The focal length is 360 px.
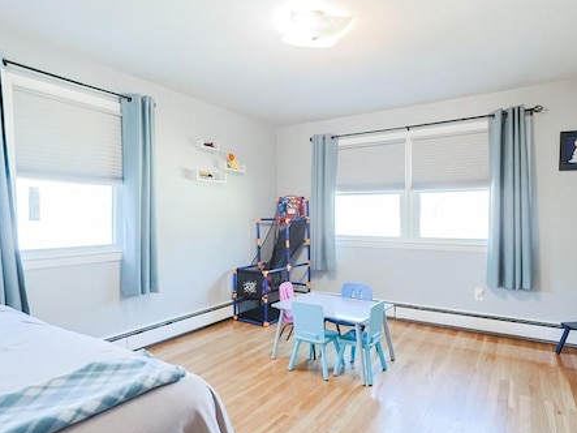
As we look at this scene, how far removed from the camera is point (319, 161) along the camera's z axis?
4.61 m

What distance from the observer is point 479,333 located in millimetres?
3722

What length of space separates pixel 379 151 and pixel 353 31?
2.03 m

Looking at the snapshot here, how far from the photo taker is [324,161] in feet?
15.1

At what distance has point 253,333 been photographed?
381cm

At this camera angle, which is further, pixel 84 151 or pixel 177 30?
pixel 84 151

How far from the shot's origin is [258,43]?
2.63 meters

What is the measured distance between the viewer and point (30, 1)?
7.08ft

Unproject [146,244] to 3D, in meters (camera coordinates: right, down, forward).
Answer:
(-1.28, 0.25, 3.24)

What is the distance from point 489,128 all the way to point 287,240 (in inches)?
96.7

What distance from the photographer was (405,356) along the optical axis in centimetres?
314

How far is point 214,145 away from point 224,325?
2.03 meters

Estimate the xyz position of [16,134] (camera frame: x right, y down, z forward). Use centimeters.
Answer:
(-192, -57, 256)

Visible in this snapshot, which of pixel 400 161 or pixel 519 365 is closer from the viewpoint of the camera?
pixel 519 365

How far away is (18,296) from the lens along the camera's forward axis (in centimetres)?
238

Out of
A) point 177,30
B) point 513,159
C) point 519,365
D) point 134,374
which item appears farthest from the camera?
point 513,159

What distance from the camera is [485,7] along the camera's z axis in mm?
2162

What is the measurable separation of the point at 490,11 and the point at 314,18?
1064 mm

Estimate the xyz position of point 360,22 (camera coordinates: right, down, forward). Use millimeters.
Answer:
(460, -1239, 2347)

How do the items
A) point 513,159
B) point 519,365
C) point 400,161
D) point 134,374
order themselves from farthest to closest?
point 400,161
point 513,159
point 519,365
point 134,374

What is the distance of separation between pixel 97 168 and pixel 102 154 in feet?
0.44

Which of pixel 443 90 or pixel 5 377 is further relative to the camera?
pixel 443 90

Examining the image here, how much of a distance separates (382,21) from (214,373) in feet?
9.19
